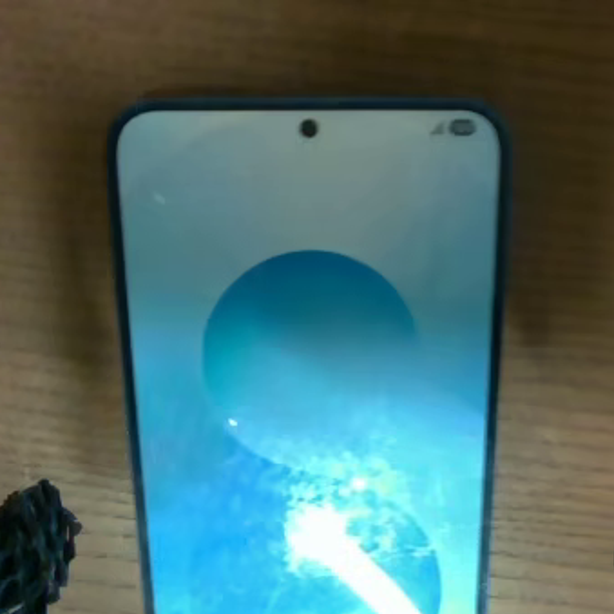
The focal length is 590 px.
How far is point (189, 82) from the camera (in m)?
0.113
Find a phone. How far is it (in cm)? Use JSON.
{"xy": [312, 209], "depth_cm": 11.0}
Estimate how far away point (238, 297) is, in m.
0.113
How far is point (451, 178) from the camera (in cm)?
11.0
